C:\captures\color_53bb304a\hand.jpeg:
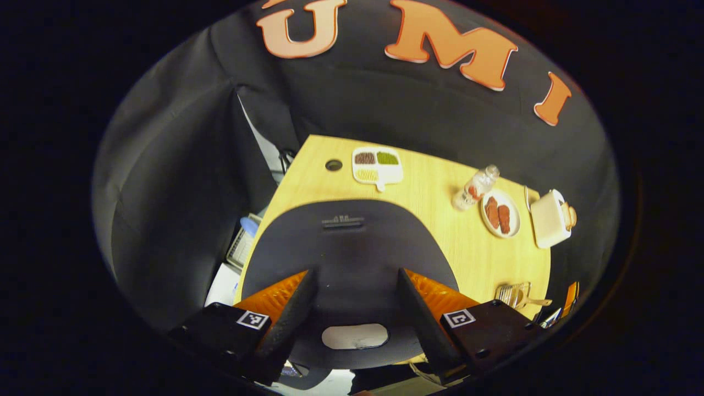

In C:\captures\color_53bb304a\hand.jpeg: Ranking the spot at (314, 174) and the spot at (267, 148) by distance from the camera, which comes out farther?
The spot at (267, 148)
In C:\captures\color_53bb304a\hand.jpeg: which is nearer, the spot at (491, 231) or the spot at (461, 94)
The spot at (461, 94)
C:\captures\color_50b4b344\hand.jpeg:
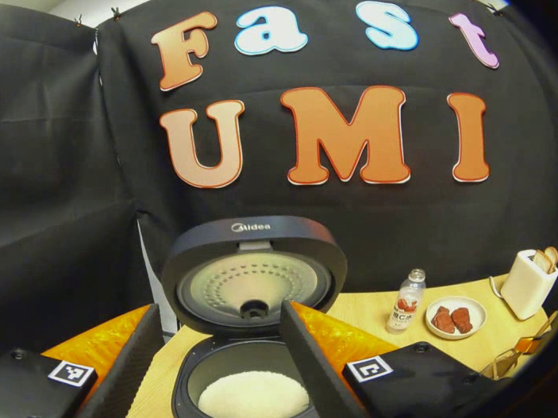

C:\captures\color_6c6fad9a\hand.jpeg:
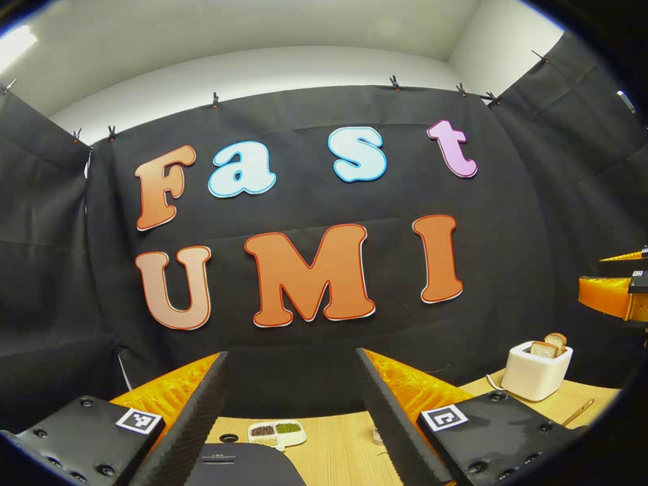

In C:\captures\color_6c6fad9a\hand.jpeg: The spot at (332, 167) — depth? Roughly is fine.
Approx. 82 cm
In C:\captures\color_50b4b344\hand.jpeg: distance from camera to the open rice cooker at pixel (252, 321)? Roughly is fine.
Approx. 38 cm
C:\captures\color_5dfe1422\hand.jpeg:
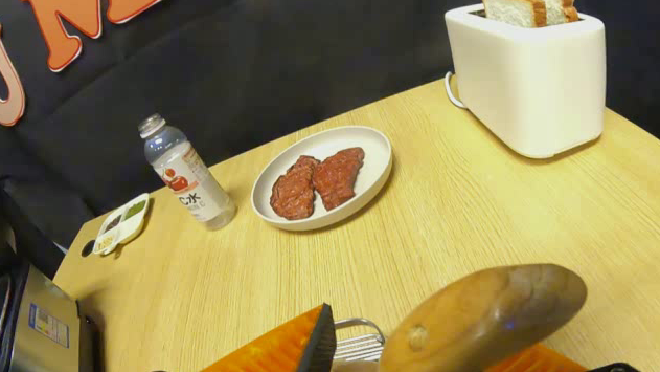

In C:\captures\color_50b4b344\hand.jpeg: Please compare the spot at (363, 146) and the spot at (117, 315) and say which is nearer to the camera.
The spot at (363, 146)
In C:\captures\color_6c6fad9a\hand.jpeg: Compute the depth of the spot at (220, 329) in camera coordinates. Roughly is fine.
Approx. 74 cm
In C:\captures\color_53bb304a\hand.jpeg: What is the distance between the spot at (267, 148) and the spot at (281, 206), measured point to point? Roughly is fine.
Approx. 68 cm
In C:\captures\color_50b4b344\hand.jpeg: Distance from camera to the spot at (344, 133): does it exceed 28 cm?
Yep
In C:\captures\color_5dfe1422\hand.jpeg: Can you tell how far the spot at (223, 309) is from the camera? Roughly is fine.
Approx. 33 cm
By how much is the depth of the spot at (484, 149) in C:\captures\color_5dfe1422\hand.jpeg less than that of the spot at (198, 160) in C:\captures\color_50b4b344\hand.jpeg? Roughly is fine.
47 cm
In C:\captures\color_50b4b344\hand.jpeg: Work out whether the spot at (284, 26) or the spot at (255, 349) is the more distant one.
The spot at (284, 26)
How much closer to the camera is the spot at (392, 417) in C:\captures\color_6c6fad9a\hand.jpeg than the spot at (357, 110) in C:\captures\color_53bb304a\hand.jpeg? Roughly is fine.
49 cm
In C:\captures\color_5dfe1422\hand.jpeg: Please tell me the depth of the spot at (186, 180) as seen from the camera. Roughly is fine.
Approx. 42 cm
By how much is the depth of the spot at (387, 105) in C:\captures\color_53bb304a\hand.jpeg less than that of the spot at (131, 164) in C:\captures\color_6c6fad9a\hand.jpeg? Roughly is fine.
33 cm
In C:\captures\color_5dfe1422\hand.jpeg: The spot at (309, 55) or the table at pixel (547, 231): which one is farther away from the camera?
The spot at (309, 55)
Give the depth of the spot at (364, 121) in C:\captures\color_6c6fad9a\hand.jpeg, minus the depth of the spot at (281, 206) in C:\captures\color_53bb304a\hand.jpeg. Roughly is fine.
38 cm
